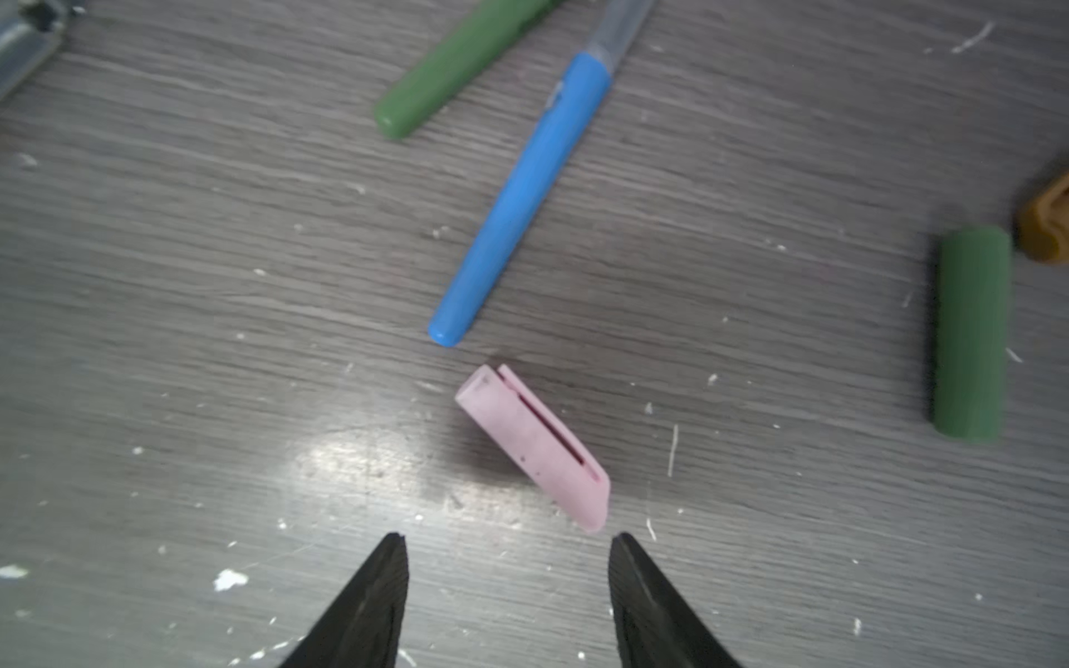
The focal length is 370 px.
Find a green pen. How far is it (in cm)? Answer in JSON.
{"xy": [457, 64], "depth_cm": 10.0}
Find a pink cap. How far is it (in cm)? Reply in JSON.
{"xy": [534, 448], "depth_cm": 11.9}
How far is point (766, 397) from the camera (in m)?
0.118
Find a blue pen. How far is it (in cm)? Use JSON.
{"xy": [521, 191], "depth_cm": 10.1}
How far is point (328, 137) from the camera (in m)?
0.106
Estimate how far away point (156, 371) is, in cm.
11.6
